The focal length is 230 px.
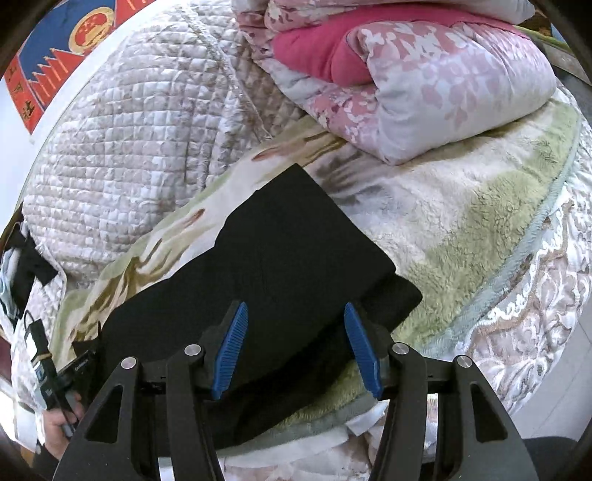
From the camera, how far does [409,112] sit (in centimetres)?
15.2

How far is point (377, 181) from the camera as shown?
21.5 cm

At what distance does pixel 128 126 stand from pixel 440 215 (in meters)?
0.608

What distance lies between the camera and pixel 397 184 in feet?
0.641

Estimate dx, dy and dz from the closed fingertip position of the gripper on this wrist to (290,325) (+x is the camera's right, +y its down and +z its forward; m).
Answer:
(-0.004, 0.009, 0.000)

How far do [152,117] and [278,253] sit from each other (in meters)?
0.467

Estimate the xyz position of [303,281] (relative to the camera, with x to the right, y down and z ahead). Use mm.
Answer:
(6, 21, 145)

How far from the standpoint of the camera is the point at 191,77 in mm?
354

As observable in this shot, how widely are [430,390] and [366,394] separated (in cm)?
6.5

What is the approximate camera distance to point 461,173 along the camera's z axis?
0.151 metres

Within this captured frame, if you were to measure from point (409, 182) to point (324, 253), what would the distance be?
0.378ft

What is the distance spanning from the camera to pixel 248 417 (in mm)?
113

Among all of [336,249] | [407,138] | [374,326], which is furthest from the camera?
[407,138]

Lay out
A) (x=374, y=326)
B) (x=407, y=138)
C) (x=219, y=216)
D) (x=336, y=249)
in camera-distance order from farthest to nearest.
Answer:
(x=219, y=216)
(x=407, y=138)
(x=336, y=249)
(x=374, y=326)

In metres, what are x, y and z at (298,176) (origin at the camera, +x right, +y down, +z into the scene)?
(0.004, -0.069, 0.214)

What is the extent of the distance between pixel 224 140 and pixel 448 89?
449 mm

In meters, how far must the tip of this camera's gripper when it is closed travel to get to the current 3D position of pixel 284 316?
0.011

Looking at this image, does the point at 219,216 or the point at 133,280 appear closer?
the point at 219,216

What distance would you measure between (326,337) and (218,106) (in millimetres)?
512

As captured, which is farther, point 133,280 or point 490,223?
point 133,280

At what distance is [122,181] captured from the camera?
0.437m

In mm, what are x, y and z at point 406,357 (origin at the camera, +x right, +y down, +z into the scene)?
(40, 39, 68)

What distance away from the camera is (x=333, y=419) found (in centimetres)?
11.6

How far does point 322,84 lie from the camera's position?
0.341 meters

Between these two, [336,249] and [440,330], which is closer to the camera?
[440,330]

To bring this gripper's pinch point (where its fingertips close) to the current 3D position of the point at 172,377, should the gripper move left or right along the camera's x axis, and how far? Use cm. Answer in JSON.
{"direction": "left", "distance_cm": 4.1}

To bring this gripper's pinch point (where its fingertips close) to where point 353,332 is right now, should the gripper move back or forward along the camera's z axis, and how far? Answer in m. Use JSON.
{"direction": "back", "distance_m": 0.030}
